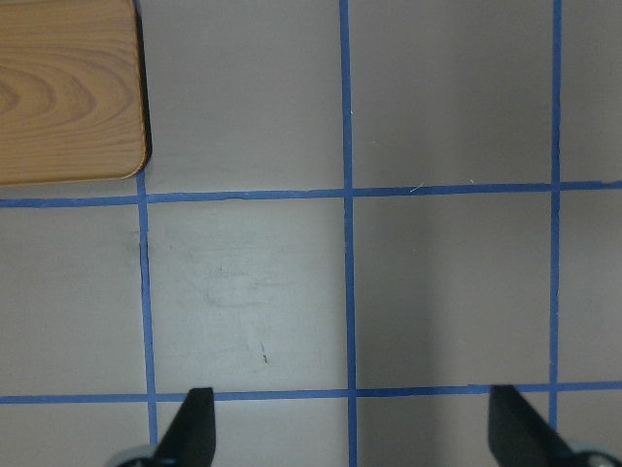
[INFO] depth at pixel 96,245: 53 cm
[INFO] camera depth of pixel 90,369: 54 cm
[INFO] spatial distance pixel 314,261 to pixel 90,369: 30 cm
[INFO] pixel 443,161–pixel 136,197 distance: 36 cm
